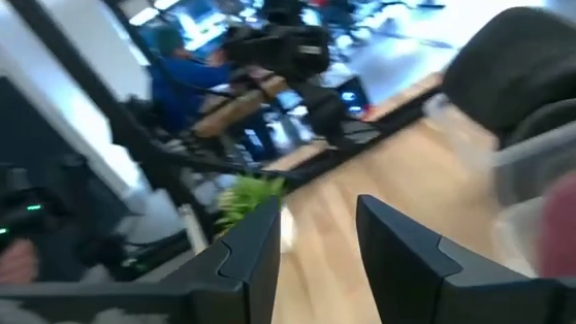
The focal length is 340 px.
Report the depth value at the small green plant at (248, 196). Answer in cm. 57.4 cm.
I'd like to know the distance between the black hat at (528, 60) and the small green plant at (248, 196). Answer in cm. roughly 43.6 cm
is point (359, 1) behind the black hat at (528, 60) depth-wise Yep.
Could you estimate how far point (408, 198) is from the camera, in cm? About 57.5 cm.
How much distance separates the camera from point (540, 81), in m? Estimated at 0.375 m.
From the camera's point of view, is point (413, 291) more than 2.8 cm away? Yep.
